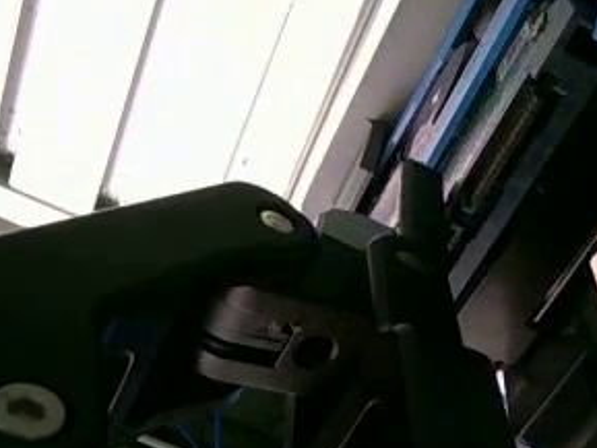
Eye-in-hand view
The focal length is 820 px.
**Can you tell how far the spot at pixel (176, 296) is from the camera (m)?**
I'd say 0.095 m.

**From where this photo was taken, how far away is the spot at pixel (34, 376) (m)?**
The camera is 0.073 m from the spot at pixel (34, 376).

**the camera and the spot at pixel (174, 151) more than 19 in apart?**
no

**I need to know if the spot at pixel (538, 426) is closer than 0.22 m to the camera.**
yes

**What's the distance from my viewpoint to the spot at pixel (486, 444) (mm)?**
Estimated at 81 mm.

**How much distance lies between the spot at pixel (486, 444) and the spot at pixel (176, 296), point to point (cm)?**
Around 3.8 cm, point to point.

